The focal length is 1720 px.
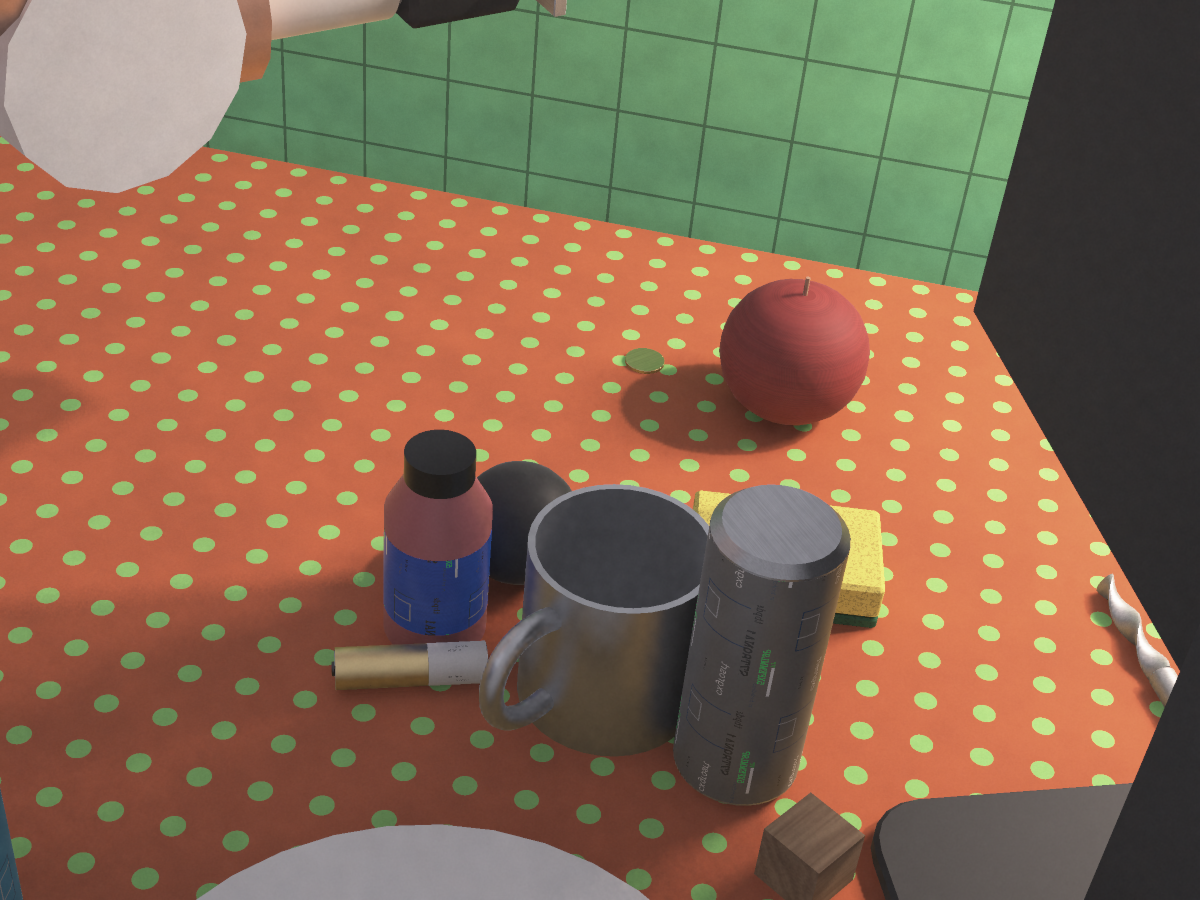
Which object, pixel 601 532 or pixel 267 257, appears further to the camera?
pixel 267 257

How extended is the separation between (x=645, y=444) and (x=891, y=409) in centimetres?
14.2

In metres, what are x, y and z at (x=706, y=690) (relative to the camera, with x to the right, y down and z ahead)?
(0.042, 0.094, 0.672)

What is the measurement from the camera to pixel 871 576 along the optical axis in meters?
0.785

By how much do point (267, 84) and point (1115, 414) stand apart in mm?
696

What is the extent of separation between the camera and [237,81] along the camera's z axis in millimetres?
645

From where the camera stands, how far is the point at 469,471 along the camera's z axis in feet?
2.322

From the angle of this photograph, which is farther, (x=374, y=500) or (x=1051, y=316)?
(x=374, y=500)

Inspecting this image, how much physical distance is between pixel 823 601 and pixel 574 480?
24.6cm

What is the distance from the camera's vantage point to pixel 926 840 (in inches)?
27.05

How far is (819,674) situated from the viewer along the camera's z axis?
0.674 m

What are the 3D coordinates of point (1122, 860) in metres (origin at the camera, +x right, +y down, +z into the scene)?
(0.180, 0.142, 0.593)

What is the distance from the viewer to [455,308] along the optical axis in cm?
96.9

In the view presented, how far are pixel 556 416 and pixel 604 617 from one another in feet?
0.801

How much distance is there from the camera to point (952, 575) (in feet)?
2.715

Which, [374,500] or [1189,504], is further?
[374,500]

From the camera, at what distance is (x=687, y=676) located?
2.251ft
